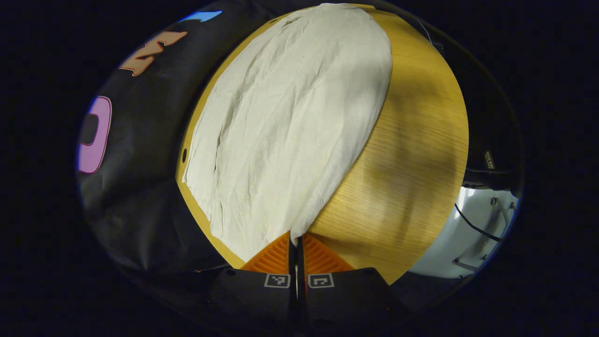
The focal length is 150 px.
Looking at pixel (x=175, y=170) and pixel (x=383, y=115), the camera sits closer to pixel (x=383, y=115).
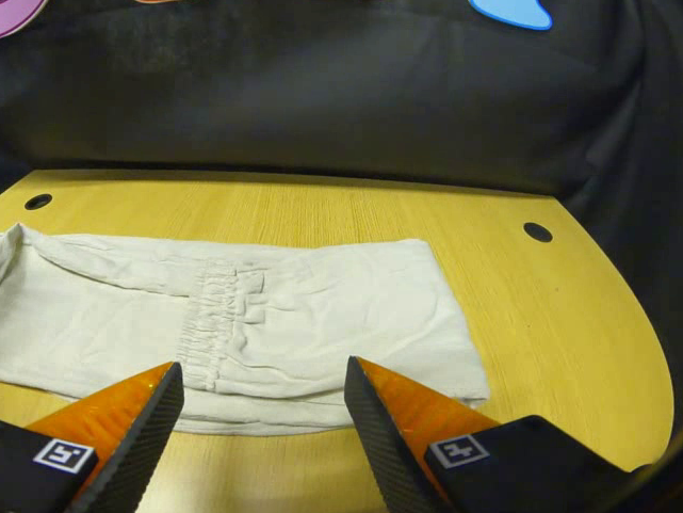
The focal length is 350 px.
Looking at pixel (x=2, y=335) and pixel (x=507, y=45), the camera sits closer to pixel (x=2, y=335).
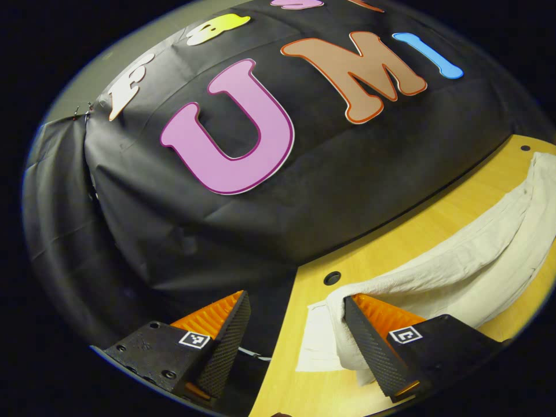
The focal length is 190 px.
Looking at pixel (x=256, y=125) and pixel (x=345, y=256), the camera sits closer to pixel (x=256, y=125).
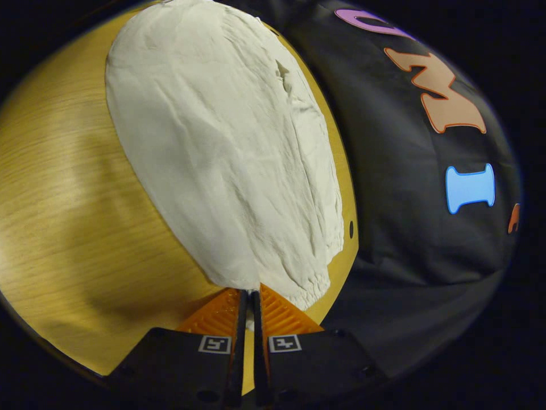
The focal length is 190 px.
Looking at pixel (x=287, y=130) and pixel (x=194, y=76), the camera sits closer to pixel (x=194, y=76).
